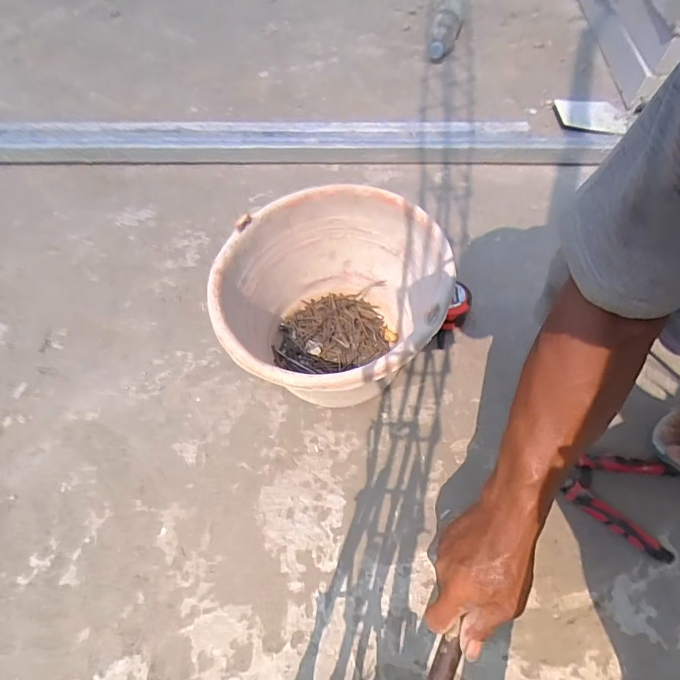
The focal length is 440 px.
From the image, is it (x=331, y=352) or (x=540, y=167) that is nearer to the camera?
(x=331, y=352)

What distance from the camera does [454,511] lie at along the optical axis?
21.70 inches

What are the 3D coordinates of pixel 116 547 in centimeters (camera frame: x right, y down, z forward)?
(-27.4, 25.5, 54.1)

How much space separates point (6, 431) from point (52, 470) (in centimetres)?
10.3

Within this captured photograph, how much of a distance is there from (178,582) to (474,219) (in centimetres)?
72.3

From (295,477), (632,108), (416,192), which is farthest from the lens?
(632,108)

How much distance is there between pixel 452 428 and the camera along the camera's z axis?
610mm

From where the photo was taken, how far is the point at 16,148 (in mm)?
927

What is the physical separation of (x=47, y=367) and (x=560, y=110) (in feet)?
3.551

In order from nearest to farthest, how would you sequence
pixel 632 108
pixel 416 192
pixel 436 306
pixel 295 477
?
1. pixel 436 306
2. pixel 295 477
3. pixel 416 192
4. pixel 632 108

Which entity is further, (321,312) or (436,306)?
(321,312)

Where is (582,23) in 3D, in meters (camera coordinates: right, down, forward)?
(0.624, -0.813, 1.134)

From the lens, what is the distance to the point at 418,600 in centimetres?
50.4

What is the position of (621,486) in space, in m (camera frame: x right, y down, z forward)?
(0.367, 0.190, 0.574)

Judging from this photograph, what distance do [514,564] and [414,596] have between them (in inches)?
7.14

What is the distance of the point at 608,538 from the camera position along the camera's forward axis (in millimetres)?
528

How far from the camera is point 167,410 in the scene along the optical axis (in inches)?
25.01

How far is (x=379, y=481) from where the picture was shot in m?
0.574

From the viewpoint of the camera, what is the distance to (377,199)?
22.09 inches

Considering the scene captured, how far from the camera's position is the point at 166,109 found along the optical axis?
106.7 cm

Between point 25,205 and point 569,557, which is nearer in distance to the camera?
point 569,557

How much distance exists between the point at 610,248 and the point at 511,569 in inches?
10.53

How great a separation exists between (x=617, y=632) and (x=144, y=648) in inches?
20.64
